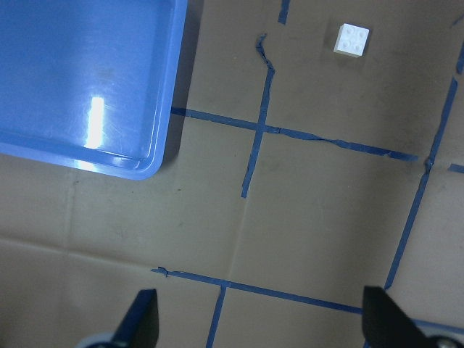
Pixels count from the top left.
1. From the wrist camera view, how far is the block seen at x=351, y=39 from the fingertips, in centimetres? Roughly is fine. Just the number.
36
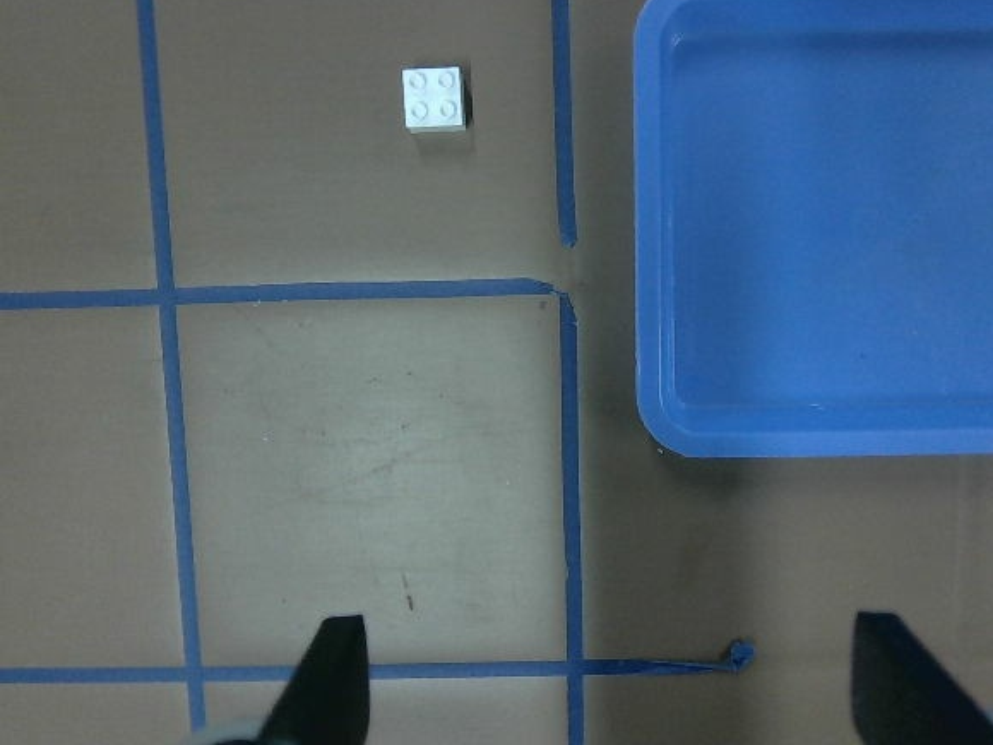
2. From the wrist camera view, how far is the tray seen at x=865, y=141 from the fingertips, in centimetres? Roughly is fine. Just the number.
39
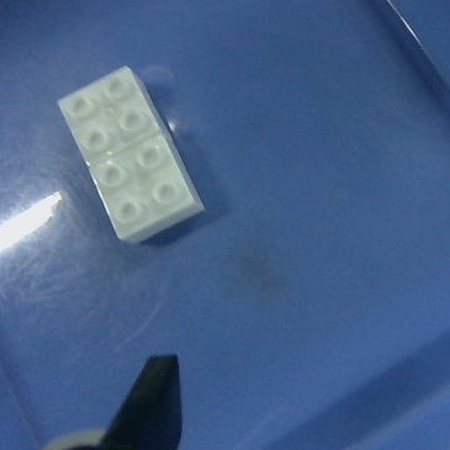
3. From the wrist camera view, how far is the block seen at x=121, y=135 from the fingertips, in centimetres? Roughly is fine. Just the number.
13
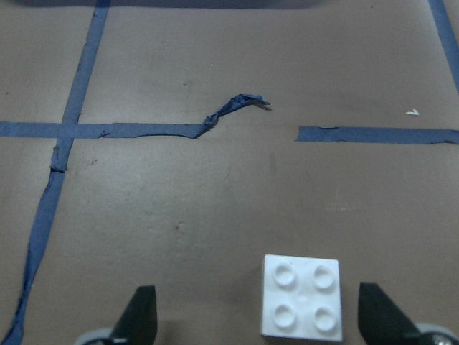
4. From the wrist camera view, how far is the block seen at x=302, y=300 from the fingertips, in centimetres? Roughly is fine. Just the number.
3
